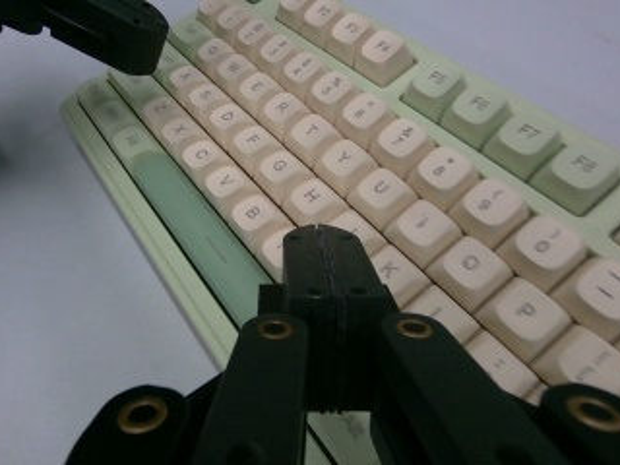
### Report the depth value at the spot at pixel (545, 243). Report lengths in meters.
0.123 meters

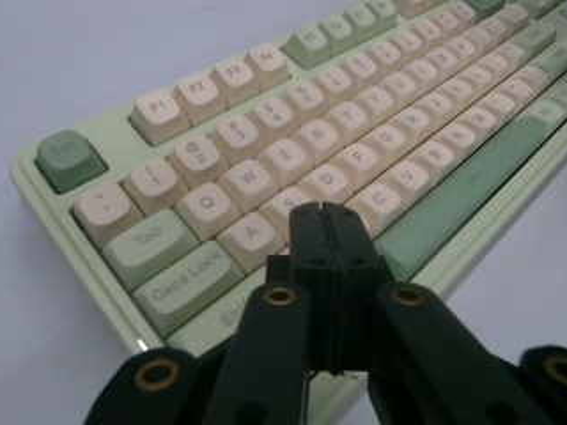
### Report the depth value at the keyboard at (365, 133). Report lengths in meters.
0.172 meters

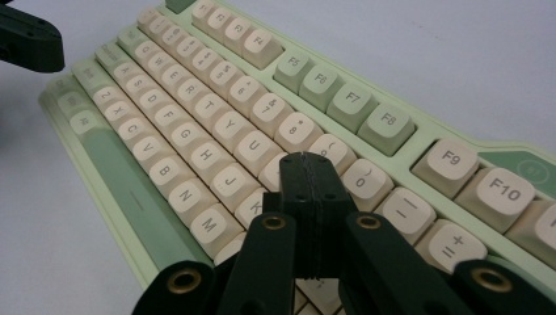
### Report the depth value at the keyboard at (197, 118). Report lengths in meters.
0.153 meters

